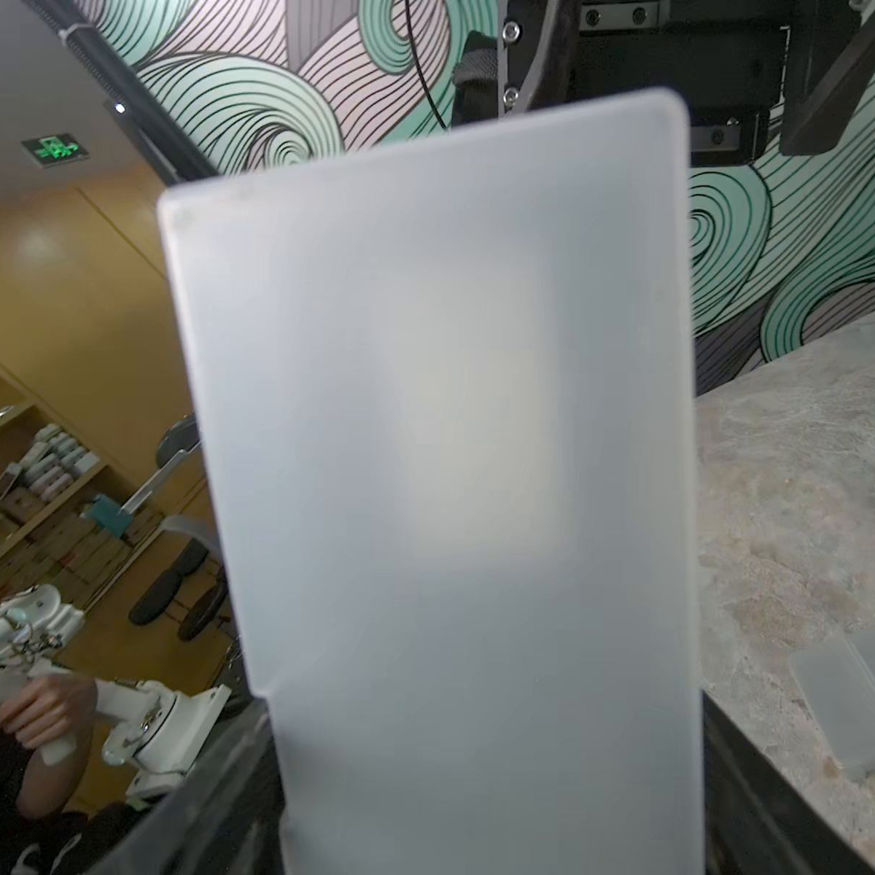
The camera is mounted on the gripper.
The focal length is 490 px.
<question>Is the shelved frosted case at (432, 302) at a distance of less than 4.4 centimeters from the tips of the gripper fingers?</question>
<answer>No</answer>
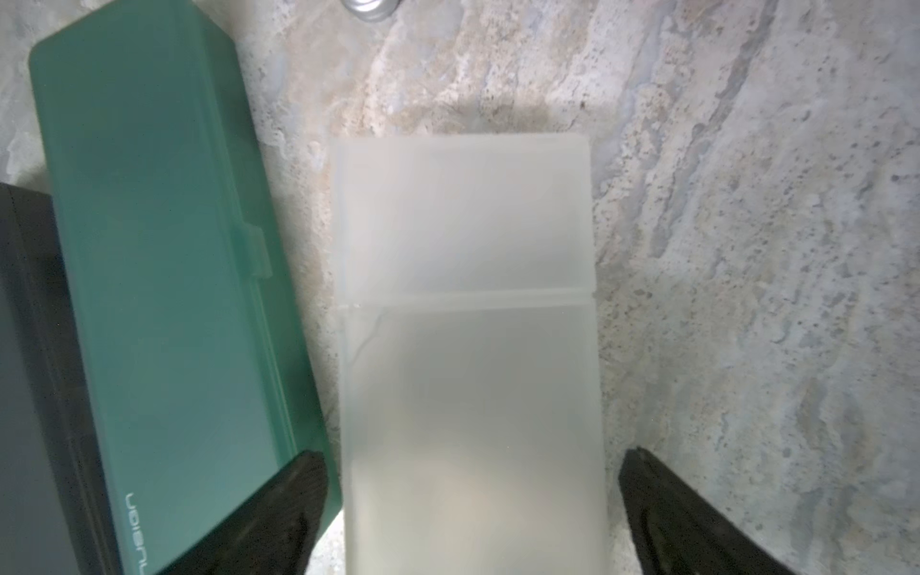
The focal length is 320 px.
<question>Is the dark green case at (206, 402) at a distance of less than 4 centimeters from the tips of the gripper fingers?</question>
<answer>No</answer>
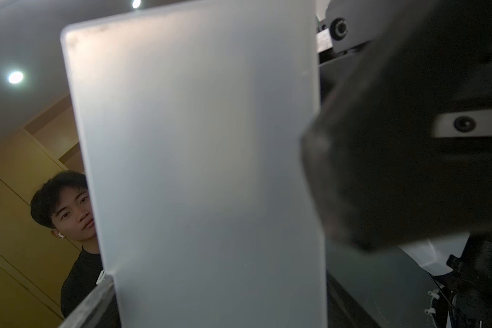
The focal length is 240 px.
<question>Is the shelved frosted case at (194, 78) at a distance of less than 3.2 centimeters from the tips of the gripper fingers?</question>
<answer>No</answer>
